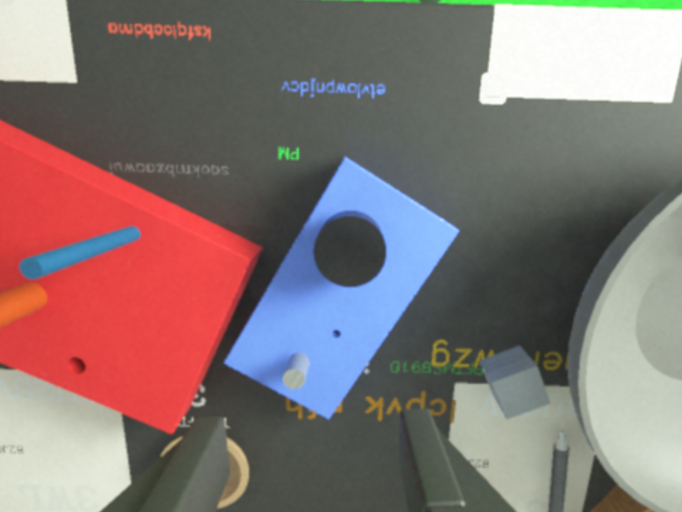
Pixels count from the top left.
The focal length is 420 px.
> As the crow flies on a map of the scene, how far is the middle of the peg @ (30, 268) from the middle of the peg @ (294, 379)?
approx. 10.1 centimetres
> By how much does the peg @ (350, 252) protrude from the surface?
approx. 1.9 centimetres
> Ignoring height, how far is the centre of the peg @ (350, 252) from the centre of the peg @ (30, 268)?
approx. 10.2 centimetres
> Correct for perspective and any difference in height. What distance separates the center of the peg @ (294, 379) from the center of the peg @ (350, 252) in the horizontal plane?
approx. 6.8 centimetres
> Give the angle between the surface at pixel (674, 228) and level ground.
approx. 27 degrees
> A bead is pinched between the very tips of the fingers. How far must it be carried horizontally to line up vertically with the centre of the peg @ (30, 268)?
approx. 10.2 centimetres
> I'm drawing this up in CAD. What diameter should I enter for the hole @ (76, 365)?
approx. 1.0 centimetres
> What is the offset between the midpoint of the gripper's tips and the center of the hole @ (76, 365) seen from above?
approx. 13.4 centimetres
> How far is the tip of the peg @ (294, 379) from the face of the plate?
approx. 1.8 centimetres
